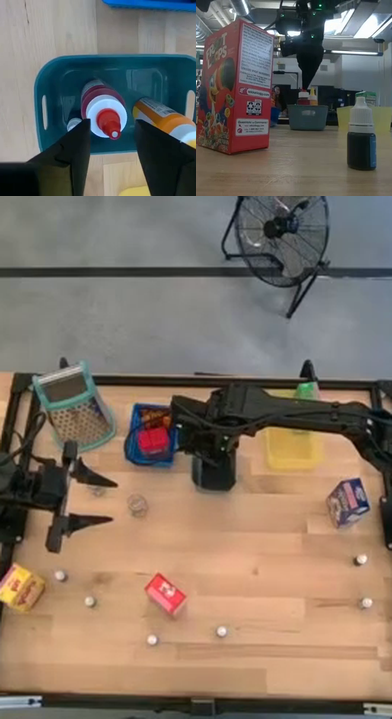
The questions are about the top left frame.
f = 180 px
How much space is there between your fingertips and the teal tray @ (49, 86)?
The teal tray @ (49, 86) is 3.8 inches away.
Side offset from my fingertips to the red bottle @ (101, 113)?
0.3 inches left, approximately.
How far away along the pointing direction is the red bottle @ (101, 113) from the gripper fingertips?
It's 0.2 inches.
